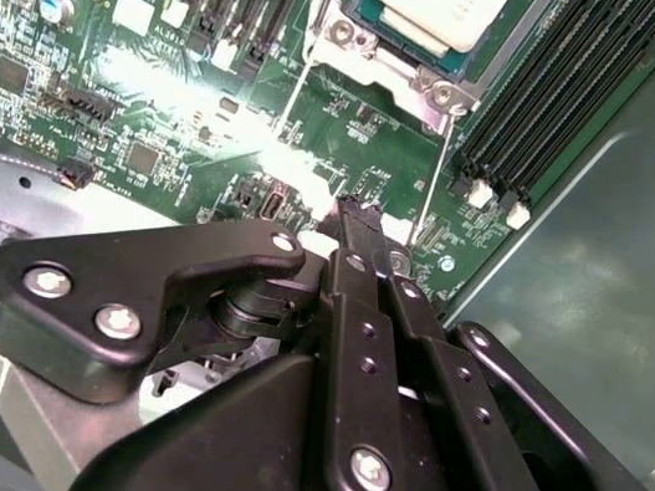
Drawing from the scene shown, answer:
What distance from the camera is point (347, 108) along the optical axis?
0.203 m

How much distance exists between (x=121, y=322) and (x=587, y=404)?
0.492ft

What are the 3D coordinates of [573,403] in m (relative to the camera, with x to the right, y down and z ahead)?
(0.082, 0.053, 0.163)

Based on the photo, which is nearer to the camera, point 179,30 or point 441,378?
point 441,378

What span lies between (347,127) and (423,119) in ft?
0.108

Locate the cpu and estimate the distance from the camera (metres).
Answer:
[450,0], 0.176 metres

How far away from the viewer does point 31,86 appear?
19.6 cm

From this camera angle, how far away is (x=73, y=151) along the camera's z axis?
0.210 m

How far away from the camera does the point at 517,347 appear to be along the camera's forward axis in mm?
199

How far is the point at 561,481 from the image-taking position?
9.5 cm

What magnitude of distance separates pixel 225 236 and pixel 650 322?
0.435 ft

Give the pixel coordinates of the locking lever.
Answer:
(434, 170)

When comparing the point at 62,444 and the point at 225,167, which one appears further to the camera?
the point at 225,167

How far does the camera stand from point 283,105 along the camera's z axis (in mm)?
202

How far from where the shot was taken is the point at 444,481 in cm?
7.7

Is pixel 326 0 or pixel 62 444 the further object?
pixel 326 0

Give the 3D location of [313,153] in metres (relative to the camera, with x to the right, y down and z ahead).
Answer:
(-0.006, -0.039, 0.213)

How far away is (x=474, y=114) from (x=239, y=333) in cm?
14.4

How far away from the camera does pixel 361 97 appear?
201 millimetres
